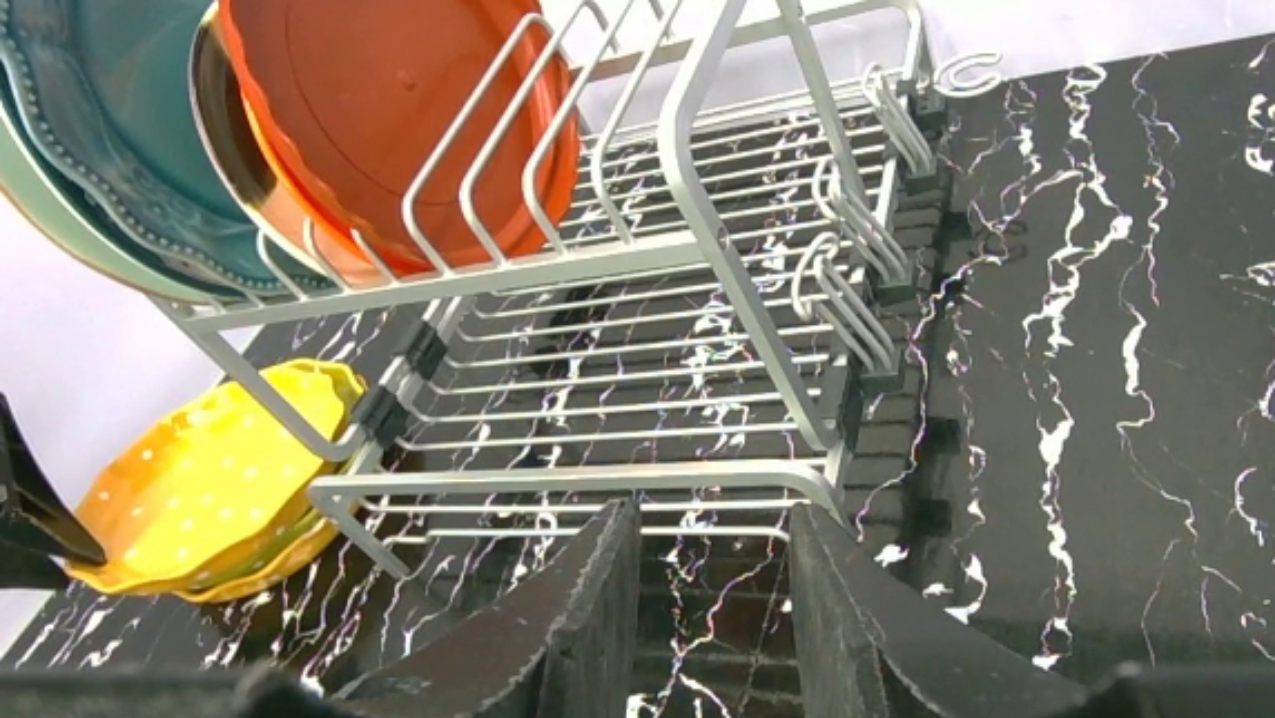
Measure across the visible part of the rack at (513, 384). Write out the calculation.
Real size ≈ 49.2 cm
Edges: (342, 528), (933, 72)
Size in the image = √((933 - 342)² + (528 - 72)²) = 746 px
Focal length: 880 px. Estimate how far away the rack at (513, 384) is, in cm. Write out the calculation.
Depth = focal length · real size / size in the image = 880 · 49.2 / 746 = 58.0 cm
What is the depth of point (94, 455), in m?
0.78
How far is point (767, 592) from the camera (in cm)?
43.8
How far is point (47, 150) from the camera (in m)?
0.30
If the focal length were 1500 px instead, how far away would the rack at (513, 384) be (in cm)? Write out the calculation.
Depth = focal length · real size / size in the image = 1500 · 49.2 / 746 = 98.9 cm
